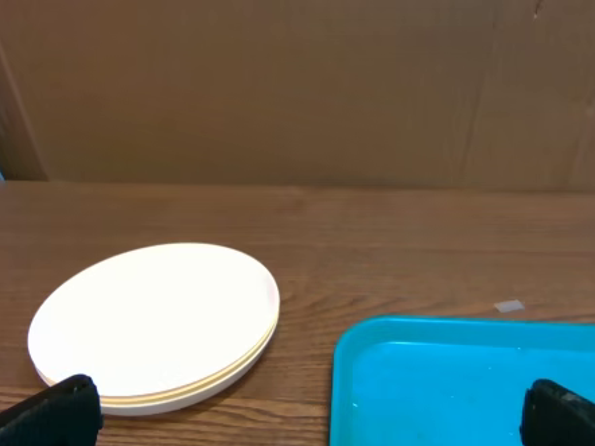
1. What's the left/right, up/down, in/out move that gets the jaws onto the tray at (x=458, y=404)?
3.9 inches right, 6.1 inches down and 5.7 inches forward.
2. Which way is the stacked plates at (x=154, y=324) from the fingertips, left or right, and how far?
Close to 5.1 inches left.
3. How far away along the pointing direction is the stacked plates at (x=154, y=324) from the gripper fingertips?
8.7 inches ahead.
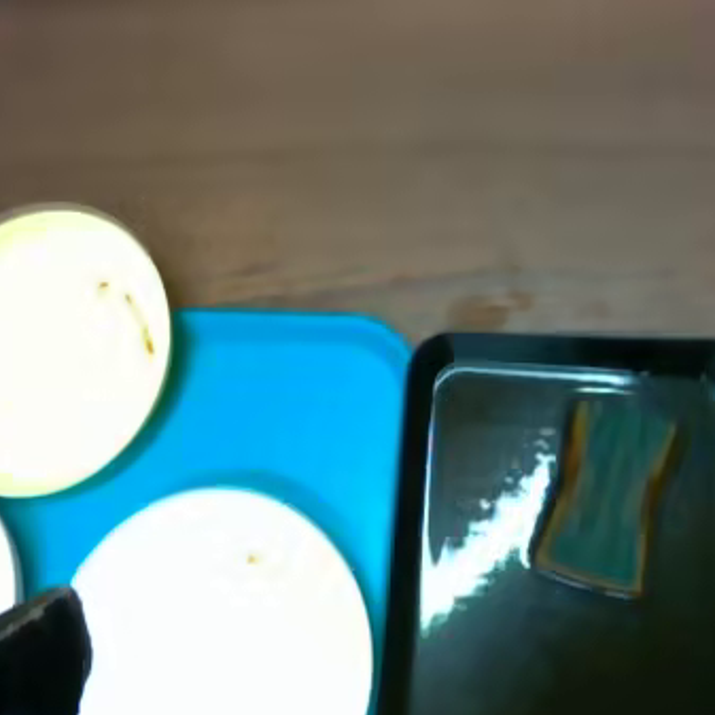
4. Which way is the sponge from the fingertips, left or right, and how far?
Close to 4.0 inches right.
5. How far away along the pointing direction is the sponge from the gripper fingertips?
9.4 inches ahead.
